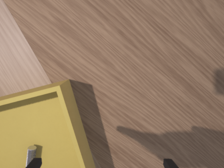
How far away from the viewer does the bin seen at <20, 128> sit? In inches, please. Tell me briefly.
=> Somewhere near 8.5 inches.
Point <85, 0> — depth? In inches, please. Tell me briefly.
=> Somewhere near 7.8 inches.
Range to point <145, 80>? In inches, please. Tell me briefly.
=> Around 8.8 inches.
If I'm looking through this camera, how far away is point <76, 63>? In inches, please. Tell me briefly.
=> Approximately 8.3 inches.
